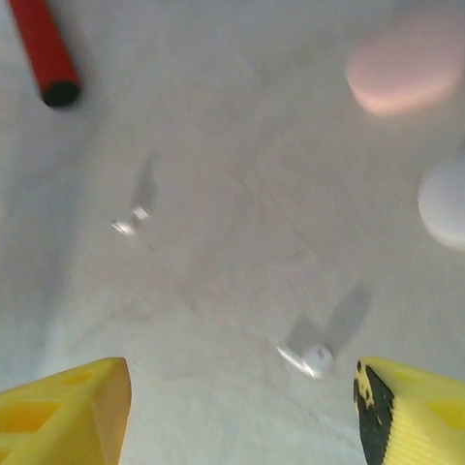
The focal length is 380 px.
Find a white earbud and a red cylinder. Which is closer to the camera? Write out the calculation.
White earbud: at (315, 362), depth ≈ 21.2 cm
Red cylinder: at (52, 67), depth ≈ 37.2 cm
Depths: 21.2 < 37.2
Closer: white earbud
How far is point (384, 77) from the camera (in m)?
0.193
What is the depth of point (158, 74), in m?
0.329
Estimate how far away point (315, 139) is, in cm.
23.8
